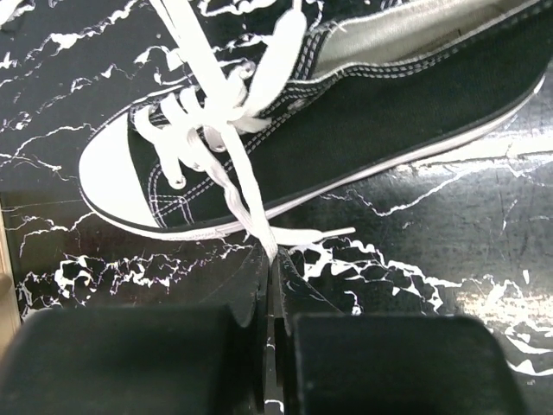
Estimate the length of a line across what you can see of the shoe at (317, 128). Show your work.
Real span: about 20.7 cm
Endpoints: (102, 128), (494, 128)
Span in the image = 494 - 102 = 392 px
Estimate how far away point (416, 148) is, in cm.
15.2
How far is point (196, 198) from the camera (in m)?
0.19
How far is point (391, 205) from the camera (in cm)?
18.4
